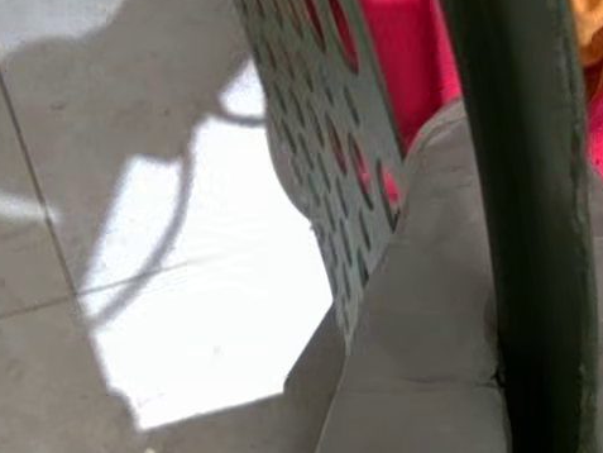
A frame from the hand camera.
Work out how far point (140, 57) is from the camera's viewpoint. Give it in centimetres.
69.0cm

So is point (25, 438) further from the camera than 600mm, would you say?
yep

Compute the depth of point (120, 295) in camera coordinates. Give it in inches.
28.6in

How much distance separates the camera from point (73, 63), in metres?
0.688m

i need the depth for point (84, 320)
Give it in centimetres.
72.8cm

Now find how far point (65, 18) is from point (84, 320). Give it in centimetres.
24.9cm

